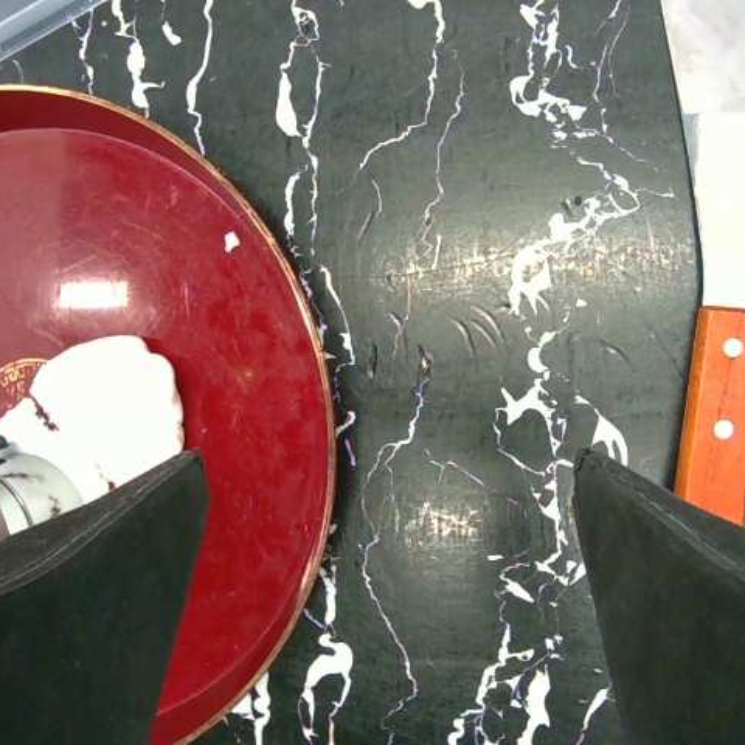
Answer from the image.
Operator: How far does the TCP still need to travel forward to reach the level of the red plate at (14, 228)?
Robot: 6.8 in.
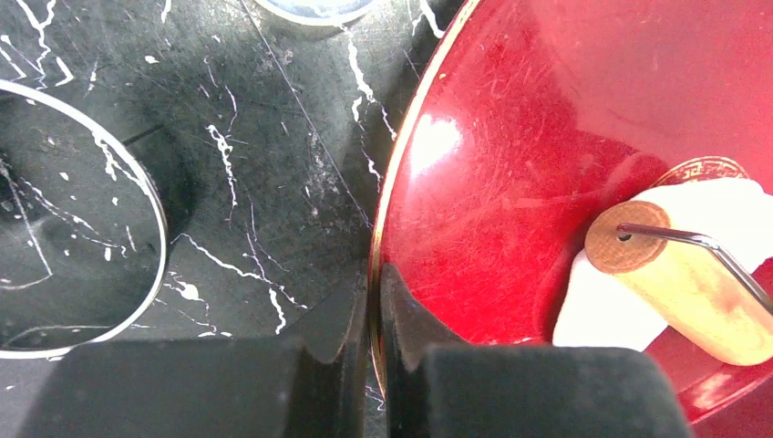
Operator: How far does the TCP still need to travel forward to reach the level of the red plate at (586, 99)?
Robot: 1.6 in.
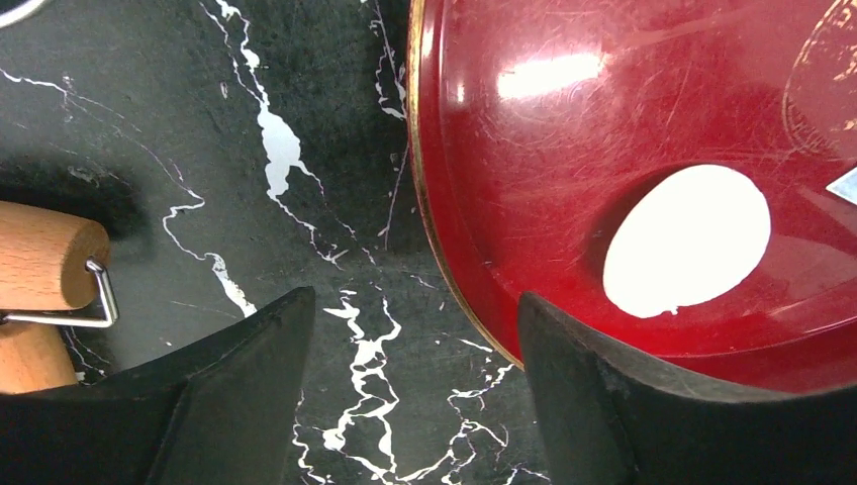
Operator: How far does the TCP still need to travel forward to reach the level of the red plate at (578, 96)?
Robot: 1.3 in.
